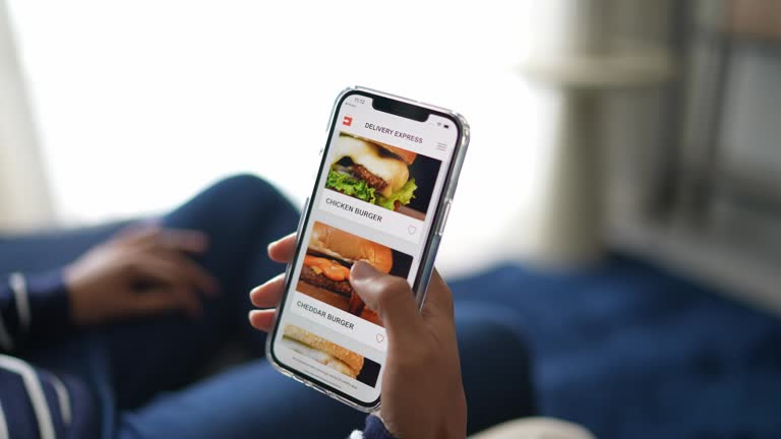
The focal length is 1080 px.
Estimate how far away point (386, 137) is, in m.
0.517
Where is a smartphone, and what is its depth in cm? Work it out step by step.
Position in the image: (370, 228)
Opposite edges: (312, 386), (410, 100)
Span in pixels = sqrt((410 - 312)^2 + (386 - 100)^2) = 302 px
Physical span: about 14.5 cm
Distance = focal length * physical span / span in pixels = 1080 * 14.5 / 302 = 51.9 cm
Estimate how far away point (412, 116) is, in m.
0.514
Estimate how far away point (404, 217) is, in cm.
50.7
